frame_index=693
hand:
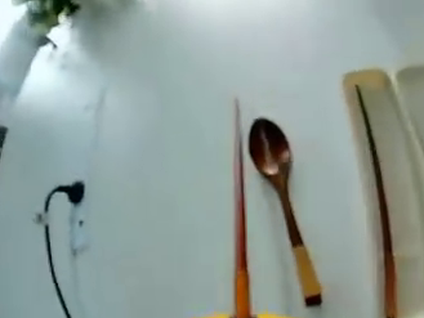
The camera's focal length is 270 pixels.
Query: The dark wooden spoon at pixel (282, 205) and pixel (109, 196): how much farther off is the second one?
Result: The depth offset of pixel (109, 196) relative to the dark wooden spoon at pixel (282, 205) is 0.127 meters.
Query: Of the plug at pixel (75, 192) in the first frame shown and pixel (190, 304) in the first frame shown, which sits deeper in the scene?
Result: Of the plug at pixel (75, 192) in the first frame shown and pixel (190, 304) in the first frame shown, the one sitting further away is the plug at pixel (75, 192) in the first frame shown.
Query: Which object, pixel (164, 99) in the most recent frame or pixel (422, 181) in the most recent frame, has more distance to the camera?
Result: Of the two, pixel (164, 99) in the most recent frame and pixel (422, 181) in the most recent frame, the farther is pixel (164, 99) in the most recent frame.
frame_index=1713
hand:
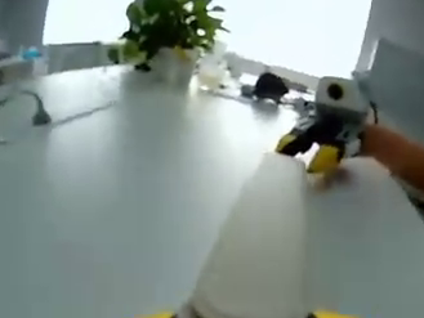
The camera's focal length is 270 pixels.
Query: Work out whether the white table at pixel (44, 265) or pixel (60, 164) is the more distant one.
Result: In terms of distance to the camera, between the white table at pixel (44, 265) and pixel (60, 164) the larger belongs to pixel (60, 164).
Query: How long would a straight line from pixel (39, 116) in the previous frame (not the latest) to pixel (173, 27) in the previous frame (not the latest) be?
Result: Going straight from pixel (39, 116) in the previous frame (not the latest) to pixel (173, 27) in the previous frame (not the latest) covers 0.454 meters.
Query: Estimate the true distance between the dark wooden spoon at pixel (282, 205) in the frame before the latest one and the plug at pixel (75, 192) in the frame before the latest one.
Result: Going straight from the dark wooden spoon at pixel (282, 205) in the frame before the latest one to the plug at pixel (75, 192) in the frame before the latest one covers 0.317 meters.
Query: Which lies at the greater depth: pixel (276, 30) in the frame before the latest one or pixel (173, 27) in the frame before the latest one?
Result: Between pixel (276, 30) in the frame before the latest one and pixel (173, 27) in the frame before the latest one, the one lying at greater depth is pixel (173, 27) in the frame before the latest one.
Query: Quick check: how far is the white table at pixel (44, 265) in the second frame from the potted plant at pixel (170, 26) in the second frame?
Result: The direct distance between the white table at pixel (44, 265) in the second frame and the potted plant at pixel (170, 26) in the second frame works out to 0.926 meters.
